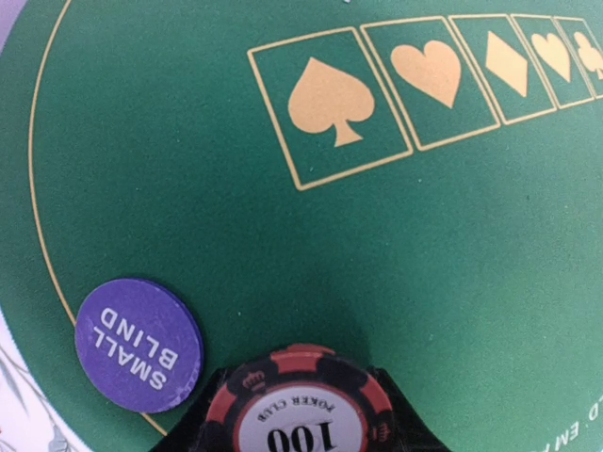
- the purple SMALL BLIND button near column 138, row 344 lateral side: left
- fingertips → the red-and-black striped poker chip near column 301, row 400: 3.5 centimetres
